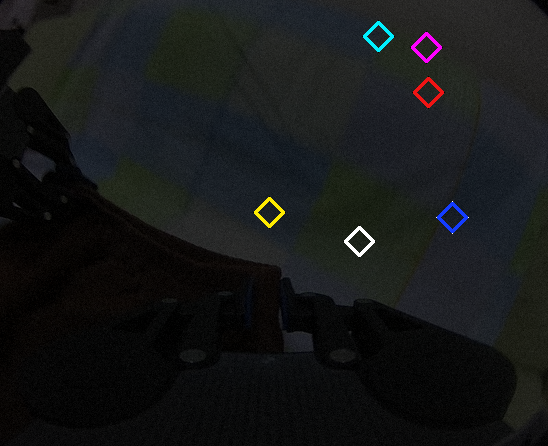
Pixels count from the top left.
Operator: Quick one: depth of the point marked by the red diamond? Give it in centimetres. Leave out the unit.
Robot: 20.4
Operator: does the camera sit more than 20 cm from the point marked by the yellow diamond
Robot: yes
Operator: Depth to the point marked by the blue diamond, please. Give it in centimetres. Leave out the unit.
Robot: 21.8
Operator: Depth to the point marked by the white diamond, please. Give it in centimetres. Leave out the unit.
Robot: 25.9
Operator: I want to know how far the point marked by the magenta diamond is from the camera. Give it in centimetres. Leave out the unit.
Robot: 19.9
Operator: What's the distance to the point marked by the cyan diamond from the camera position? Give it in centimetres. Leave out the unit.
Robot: 21.2
